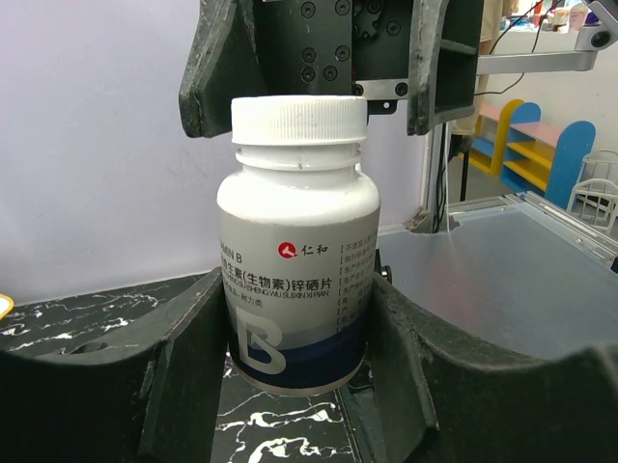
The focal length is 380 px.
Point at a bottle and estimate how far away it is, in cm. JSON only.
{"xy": [299, 211], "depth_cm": 9.6}
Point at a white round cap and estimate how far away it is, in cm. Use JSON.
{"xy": [294, 120], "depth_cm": 9.1}
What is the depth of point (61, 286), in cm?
74.6
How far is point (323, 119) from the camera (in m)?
0.092
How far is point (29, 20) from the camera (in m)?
0.537
